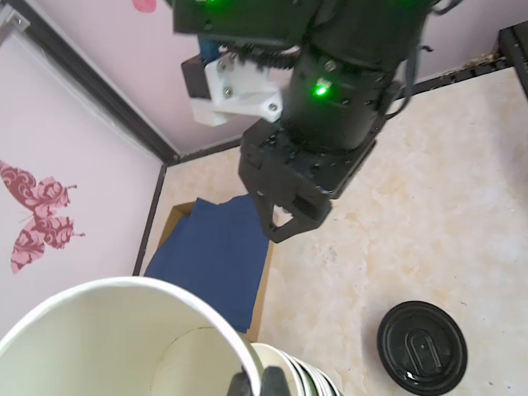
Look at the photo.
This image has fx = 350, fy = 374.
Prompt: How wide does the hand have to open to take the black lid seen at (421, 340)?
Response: around 88 mm

